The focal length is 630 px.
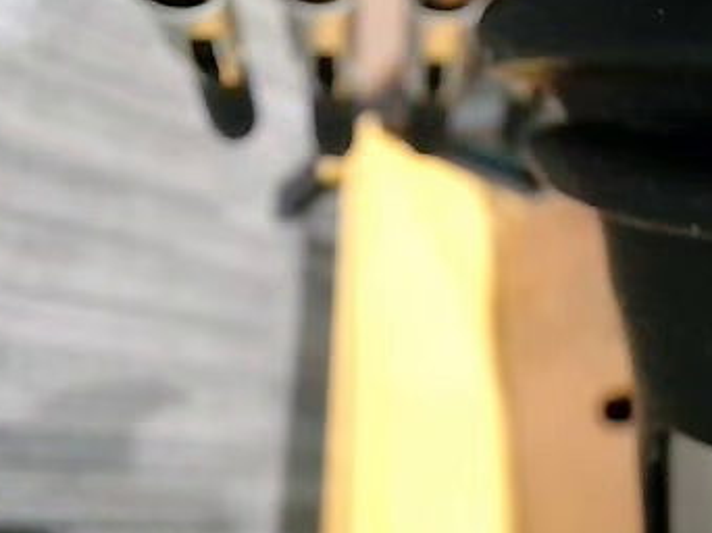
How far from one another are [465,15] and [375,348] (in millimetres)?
394

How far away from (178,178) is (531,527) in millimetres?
481

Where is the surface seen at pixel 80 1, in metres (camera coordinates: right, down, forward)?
(-0.299, -0.289, 0.693)

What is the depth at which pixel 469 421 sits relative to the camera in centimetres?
53.0

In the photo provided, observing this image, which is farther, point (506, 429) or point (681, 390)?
point (506, 429)

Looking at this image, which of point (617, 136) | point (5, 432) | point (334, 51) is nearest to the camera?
point (617, 136)

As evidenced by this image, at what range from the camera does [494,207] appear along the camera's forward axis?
0.63 metres

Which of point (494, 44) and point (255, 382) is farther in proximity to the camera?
point (255, 382)

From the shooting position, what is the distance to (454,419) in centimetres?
52.2

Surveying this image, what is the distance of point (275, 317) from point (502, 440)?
0.904 feet

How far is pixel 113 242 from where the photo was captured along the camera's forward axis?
60.8 cm

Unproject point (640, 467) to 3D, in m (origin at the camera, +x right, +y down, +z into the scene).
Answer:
(0.034, 0.024, 0.075)

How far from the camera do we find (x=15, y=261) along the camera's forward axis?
550mm

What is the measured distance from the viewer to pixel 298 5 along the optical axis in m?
0.13

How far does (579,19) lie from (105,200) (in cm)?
62.2

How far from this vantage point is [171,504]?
1.837ft

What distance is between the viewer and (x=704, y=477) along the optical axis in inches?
2.59

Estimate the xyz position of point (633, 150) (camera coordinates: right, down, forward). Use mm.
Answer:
(26, -11, 59)

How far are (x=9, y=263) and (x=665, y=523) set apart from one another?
58.2 cm

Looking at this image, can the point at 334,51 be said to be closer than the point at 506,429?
Yes

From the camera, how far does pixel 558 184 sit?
2.71 inches

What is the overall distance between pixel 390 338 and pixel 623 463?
195mm

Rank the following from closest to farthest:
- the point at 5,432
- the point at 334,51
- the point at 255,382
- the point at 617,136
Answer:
the point at 617,136 < the point at 334,51 < the point at 5,432 < the point at 255,382
